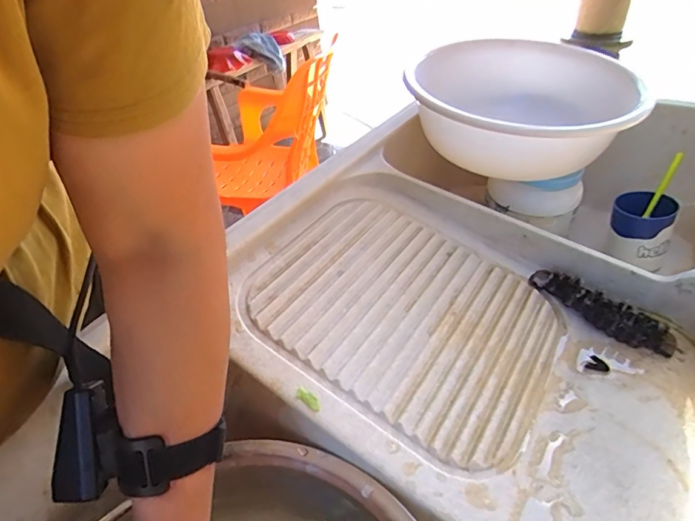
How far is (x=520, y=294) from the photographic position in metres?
0.523

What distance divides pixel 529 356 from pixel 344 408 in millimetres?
202

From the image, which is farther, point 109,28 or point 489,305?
point 489,305

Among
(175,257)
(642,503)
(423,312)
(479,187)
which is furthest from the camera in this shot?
(479,187)

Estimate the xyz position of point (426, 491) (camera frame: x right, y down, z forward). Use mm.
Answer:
(62, 182, 358)

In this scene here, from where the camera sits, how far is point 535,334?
48.6 cm

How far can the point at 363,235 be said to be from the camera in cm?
54.6

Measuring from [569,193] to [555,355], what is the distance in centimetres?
31.9

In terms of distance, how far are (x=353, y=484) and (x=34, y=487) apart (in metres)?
0.250

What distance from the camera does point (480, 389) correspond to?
42.6 centimetres

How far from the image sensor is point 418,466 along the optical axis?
371 mm

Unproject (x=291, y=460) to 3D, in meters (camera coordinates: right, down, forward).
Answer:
(-0.049, 0.174, 0.393)

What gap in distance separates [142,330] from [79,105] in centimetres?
12.8

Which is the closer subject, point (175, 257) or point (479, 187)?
point (175, 257)

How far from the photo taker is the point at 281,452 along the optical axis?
0.397 m

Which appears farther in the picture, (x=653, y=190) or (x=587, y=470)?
(x=653, y=190)

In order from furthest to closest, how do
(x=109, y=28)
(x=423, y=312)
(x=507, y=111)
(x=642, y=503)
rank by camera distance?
1. (x=507, y=111)
2. (x=423, y=312)
3. (x=642, y=503)
4. (x=109, y=28)

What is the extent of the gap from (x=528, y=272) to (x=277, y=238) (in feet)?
1.005

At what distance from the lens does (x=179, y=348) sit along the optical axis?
0.253m

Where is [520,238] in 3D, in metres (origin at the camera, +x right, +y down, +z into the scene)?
(0.211, -0.027, 0.553)

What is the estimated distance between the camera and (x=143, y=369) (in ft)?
0.851

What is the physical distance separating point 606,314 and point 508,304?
0.099m

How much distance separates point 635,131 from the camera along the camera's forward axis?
74.7cm
